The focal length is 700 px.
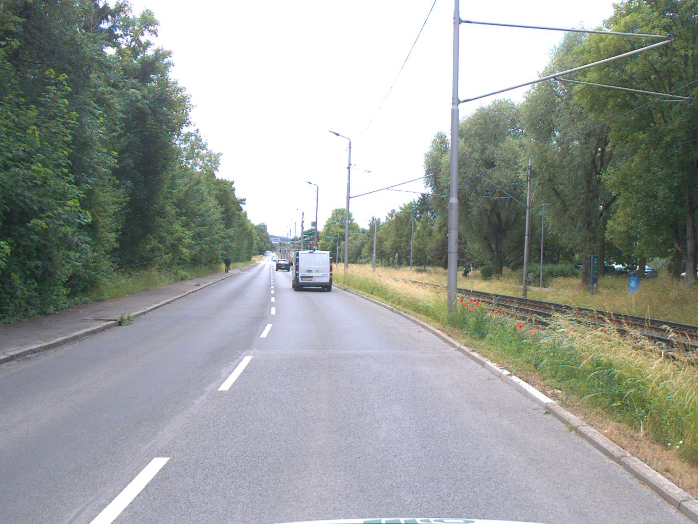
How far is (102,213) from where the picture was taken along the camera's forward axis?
23.5 meters

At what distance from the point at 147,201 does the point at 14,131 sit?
1622cm

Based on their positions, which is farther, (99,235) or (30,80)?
(99,235)

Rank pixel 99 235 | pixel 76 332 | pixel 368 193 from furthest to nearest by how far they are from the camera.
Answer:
pixel 368 193
pixel 99 235
pixel 76 332

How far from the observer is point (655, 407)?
6.40 m

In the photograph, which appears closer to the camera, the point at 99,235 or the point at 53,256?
the point at 53,256

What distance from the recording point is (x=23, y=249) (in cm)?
1598

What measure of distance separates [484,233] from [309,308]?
50755mm

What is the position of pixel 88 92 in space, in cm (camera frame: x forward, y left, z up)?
(1976, 717, 445)

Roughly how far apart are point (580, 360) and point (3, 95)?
13.9m

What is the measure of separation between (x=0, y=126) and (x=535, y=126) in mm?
44680

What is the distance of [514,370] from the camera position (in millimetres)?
9526

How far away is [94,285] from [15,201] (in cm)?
924

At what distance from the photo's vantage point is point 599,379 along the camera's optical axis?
311 inches

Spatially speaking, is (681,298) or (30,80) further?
(681,298)

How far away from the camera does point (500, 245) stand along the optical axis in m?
72.7

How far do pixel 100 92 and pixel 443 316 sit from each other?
11.8 meters

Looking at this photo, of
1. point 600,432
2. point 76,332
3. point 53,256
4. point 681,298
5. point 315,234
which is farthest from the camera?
point 315,234

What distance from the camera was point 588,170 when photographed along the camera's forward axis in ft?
164

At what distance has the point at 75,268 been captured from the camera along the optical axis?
1906cm

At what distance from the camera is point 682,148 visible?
31.6 m

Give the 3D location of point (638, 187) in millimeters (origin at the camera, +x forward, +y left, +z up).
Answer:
(35042, -14689, 3566)

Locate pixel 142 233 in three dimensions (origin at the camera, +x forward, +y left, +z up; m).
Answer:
(33.96, 9.80, 1.28)
